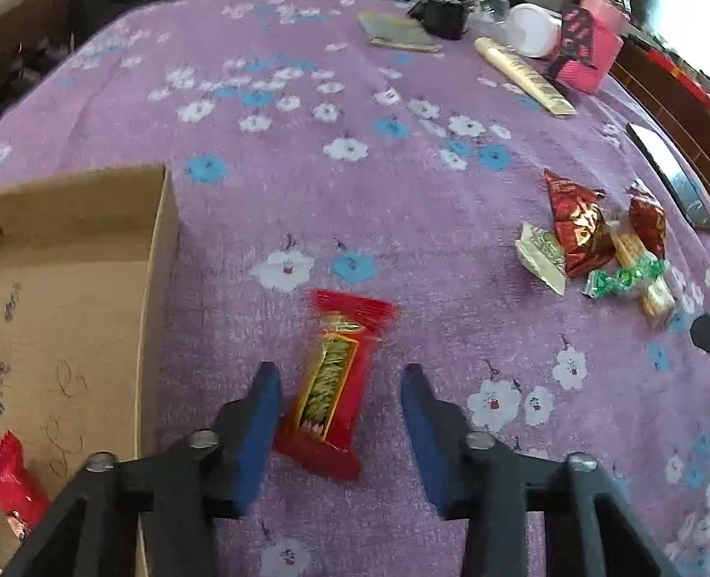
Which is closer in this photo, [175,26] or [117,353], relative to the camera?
[117,353]

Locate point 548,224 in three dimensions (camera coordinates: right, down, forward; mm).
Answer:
(125, -40, 202)

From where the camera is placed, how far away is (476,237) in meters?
0.185

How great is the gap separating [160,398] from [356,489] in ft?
0.271

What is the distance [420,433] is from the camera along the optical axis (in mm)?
91

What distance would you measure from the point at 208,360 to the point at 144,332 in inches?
1.46

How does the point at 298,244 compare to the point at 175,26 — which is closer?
the point at 298,244

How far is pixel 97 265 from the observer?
140 millimetres

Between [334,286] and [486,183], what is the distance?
5.02 inches

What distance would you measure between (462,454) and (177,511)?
2.49 inches

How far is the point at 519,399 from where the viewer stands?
14.1cm

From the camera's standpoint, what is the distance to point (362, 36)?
1.071 feet

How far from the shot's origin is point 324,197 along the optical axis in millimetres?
184

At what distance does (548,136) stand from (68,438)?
38.7 centimetres

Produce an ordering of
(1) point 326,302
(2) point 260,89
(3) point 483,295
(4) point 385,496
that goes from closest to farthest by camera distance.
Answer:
(4) point 385,496
(1) point 326,302
(3) point 483,295
(2) point 260,89

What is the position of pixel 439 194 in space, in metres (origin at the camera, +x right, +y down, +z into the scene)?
(0.050, -0.054, 0.198)

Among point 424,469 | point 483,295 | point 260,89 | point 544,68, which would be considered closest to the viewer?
point 424,469

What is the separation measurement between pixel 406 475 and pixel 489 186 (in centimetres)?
17.6

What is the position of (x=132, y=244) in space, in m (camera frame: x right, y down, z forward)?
(-0.110, -0.021, 0.149)

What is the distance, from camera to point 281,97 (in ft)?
0.760

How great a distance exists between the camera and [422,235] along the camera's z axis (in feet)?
0.591

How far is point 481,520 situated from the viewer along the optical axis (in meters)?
0.054
